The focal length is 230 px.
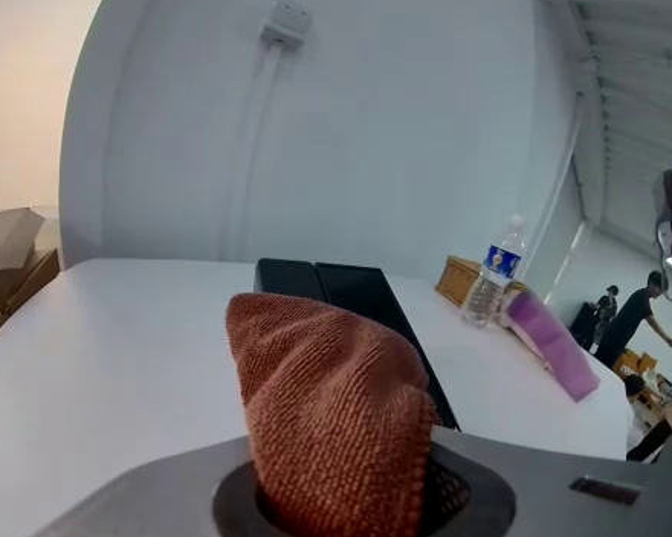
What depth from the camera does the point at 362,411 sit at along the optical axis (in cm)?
6.5

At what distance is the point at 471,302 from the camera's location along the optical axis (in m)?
0.40

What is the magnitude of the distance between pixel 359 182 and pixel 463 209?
0.49 meters

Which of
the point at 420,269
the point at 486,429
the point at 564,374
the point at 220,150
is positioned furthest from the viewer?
the point at 420,269

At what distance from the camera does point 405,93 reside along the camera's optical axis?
21.34 inches

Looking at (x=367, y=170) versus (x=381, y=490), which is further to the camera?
(x=367, y=170)

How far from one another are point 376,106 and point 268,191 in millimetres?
342

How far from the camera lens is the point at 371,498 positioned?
1.88 inches

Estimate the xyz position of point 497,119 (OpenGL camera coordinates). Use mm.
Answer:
(611, 617, -729)

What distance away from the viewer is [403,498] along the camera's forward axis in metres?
0.05

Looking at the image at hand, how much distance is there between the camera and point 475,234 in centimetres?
92.6

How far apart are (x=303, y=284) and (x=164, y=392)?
146mm

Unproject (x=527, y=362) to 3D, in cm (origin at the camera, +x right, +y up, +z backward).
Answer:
(34.7, -16.0, -31.3)

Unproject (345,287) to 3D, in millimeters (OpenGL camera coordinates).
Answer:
(8, -15, -186)

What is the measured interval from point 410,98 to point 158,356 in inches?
29.71

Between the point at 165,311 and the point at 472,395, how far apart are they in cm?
38.8

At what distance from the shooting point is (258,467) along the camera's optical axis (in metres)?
0.06

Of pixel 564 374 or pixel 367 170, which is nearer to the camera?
pixel 564 374

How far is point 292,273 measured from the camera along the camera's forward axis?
17.5 centimetres

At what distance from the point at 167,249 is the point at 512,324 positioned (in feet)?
2.45

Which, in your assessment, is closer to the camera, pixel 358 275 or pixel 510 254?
pixel 358 275

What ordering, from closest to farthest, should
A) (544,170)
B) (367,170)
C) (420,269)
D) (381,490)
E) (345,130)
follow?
(381,490)
(345,130)
(367,170)
(420,269)
(544,170)

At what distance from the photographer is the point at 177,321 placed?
0.781 ft
